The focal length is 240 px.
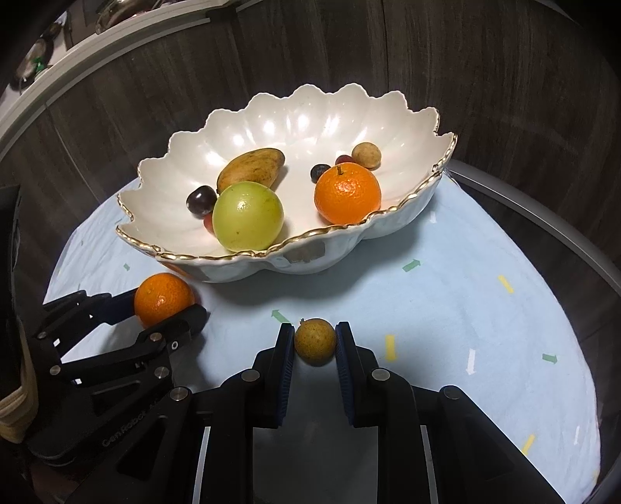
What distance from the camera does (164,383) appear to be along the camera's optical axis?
0.252ft

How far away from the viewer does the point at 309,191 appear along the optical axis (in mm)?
201

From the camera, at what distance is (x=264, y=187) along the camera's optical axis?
0.145m

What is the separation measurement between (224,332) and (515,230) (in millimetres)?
436

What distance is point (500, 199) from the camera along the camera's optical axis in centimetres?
28.4

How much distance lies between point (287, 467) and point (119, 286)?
8.60 inches

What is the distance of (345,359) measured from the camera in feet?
0.289

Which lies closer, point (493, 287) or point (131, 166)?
point (493, 287)

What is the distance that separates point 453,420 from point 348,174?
0.469 feet

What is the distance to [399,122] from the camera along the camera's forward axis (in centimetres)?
19.4

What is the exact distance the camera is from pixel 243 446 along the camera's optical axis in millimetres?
45

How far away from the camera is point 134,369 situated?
8.2 cm

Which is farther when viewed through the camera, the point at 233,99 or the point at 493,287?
the point at 233,99

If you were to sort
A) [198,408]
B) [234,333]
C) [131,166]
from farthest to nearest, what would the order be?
[131,166]
[234,333]
[198,408]

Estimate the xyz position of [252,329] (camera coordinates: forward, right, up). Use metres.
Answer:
(0.141, -0.038, -0.039)

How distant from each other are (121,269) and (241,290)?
0.160 m

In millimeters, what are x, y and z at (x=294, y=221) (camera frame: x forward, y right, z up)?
(181, -15, 35)

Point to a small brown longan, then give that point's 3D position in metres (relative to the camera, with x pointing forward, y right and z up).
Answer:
[314,341], at (0.104, 0.000, -0.034)
